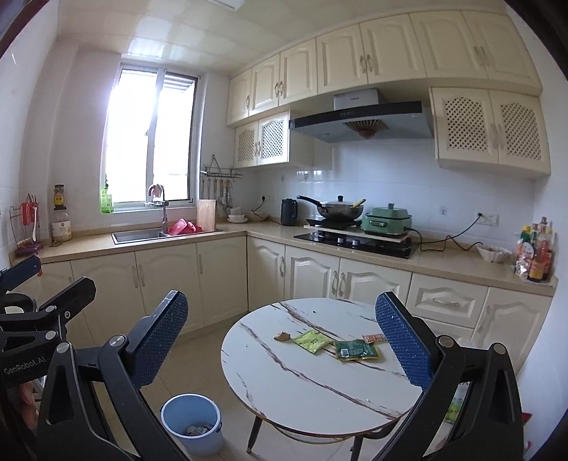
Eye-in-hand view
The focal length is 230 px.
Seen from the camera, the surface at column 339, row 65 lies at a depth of 117.4 centimeters.
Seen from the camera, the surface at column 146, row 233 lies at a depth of 153.2 centimeters.
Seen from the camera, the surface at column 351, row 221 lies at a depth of 145.4 centimeters.
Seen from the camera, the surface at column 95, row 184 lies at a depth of 133.7 centimeters.
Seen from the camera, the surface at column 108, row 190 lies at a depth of 150.9 centimeters.
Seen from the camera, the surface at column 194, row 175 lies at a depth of 208.7 centimeters.
